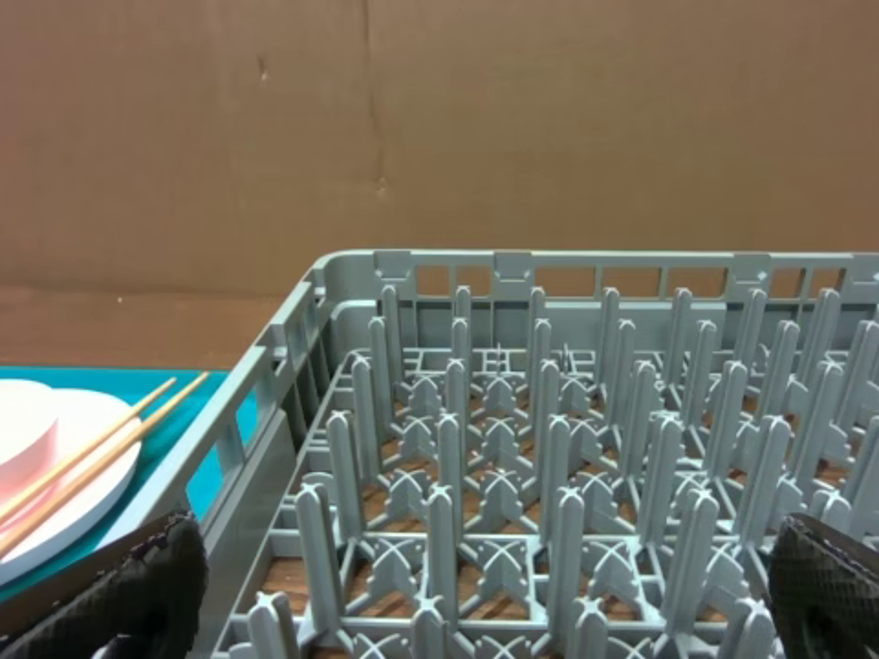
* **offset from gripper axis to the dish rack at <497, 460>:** right 6 mm and down 163 mm
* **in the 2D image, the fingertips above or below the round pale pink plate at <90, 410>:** below
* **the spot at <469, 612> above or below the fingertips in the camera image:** below
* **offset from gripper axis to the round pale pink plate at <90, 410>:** left 268 mm and down 145 mm
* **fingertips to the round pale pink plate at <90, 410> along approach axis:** 264 mm
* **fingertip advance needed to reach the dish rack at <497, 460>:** 237 mm
